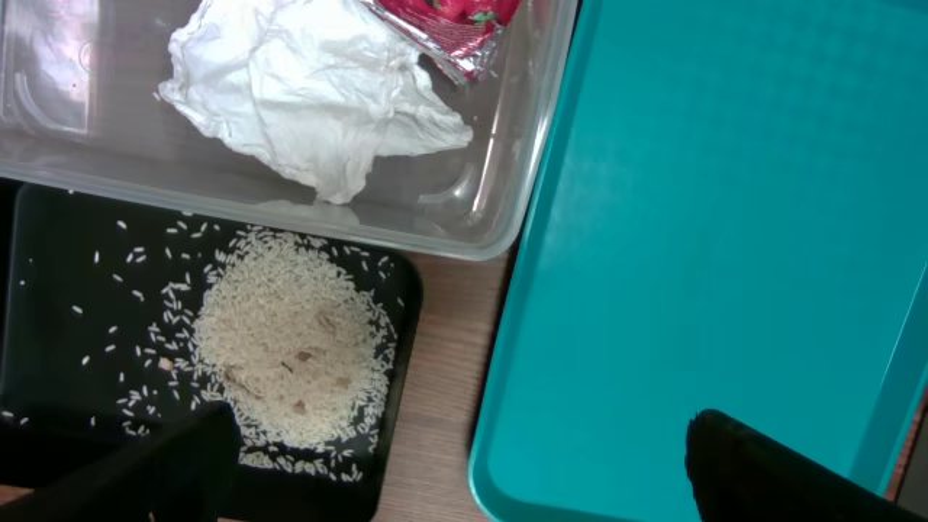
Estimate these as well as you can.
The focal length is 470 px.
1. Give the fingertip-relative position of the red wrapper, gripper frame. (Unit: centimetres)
Shift 0.7 cm left, 7.4 cm up and 21.7 cm forward.
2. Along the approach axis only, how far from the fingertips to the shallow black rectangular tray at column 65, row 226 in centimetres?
20.2 cm along the approach axis.
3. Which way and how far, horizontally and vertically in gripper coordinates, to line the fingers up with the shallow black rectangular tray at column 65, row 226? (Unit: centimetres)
The alignment correction needed for the shallow black rectangular tray at column 65, row 226 in the gripper's own frame is 25.1 cm left and 3.7 cm down.
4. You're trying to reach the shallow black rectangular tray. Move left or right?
left
